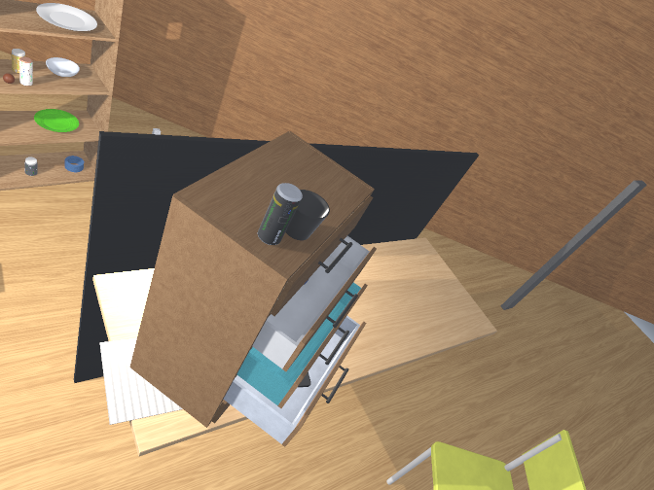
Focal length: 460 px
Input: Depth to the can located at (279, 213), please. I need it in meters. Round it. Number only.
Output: 0.9
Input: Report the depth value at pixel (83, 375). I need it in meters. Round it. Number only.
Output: 2.1
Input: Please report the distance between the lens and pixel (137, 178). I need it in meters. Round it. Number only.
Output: 1.4
